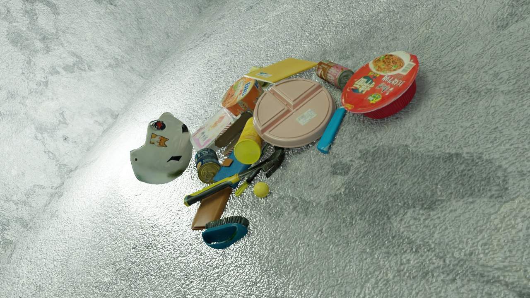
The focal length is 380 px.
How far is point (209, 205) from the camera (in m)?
1.067
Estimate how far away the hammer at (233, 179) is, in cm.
104.4
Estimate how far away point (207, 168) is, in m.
1.182
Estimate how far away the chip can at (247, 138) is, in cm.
108.6
